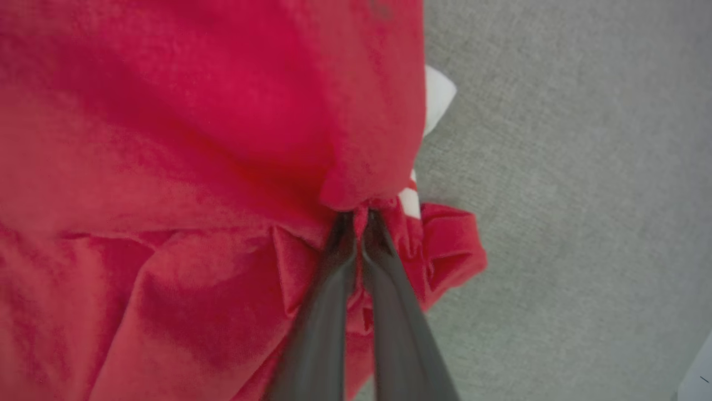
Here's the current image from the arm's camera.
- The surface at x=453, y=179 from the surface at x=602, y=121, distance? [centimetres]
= 9.2
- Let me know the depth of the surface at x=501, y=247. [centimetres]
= 13.0
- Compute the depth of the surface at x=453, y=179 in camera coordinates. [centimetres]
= 11.6
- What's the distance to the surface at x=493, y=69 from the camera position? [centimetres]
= 11.3
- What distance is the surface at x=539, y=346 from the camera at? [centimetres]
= 15.1
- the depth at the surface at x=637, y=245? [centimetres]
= 15.6
